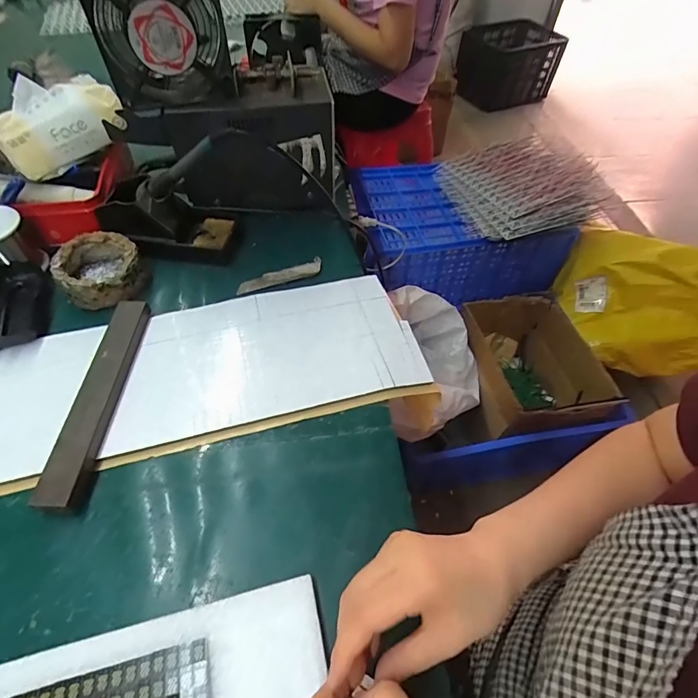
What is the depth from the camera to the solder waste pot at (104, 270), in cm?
46.2
